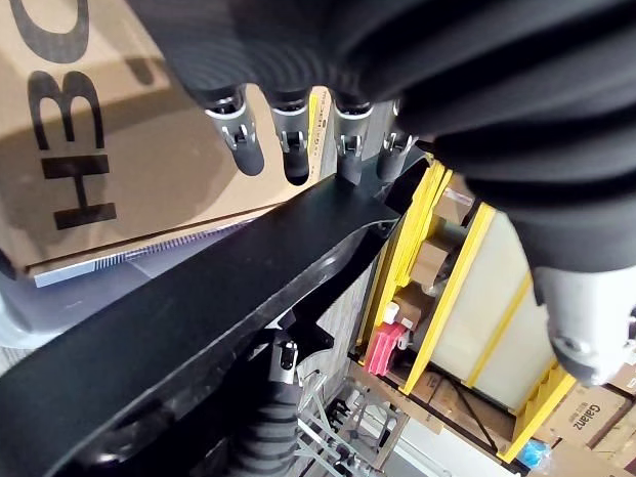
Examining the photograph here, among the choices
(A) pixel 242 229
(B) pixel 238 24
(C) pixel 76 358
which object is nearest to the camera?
(B) pixel 238 24

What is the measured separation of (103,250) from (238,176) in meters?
0.145

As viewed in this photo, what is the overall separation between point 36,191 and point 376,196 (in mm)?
235

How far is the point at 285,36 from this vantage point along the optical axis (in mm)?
64

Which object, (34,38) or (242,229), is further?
(34,38)

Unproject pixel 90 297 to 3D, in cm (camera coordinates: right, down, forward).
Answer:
(-23.9, 6.3, 34.0)

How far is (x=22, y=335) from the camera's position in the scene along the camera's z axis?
289mm

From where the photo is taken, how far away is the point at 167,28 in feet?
0.247

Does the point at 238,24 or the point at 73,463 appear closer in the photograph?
the point at 238,24

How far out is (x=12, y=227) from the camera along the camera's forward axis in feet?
0.755

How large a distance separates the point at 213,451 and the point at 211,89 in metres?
0.215

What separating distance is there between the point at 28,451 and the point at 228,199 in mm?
295

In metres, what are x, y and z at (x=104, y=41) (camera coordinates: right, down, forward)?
(-0.142, -0.131, 0.223)

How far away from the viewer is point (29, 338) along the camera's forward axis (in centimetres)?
29.2

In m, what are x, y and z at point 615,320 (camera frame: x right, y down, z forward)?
(0.092, 0.026, 0.094)

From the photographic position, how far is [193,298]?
11.9cm

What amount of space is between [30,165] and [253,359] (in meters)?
0.201

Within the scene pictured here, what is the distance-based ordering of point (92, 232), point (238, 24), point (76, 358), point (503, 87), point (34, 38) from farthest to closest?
point (92, 232), point (34, 38), point (76, 358), point (238, 24), point (503, 87)

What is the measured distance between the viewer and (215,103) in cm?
11.2

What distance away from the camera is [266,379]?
8.60 inches

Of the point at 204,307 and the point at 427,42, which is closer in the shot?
the point at 427,42

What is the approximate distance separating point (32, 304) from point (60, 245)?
0.315ft

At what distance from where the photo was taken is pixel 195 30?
74 millimetres
